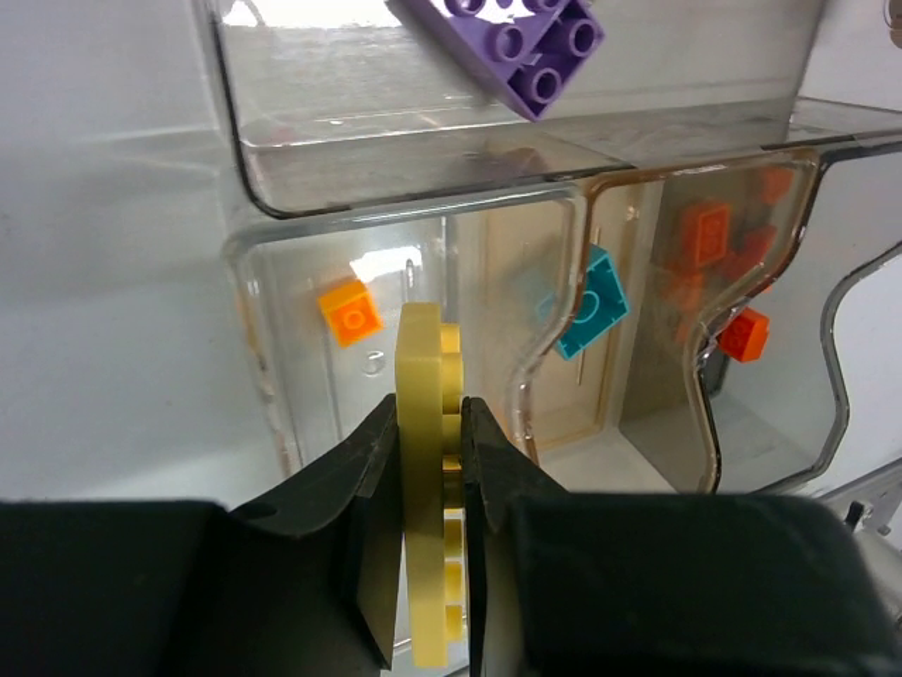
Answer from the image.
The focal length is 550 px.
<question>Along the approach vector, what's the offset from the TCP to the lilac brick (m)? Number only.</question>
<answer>0.073</answer>
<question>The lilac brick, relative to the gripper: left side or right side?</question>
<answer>right</answer>
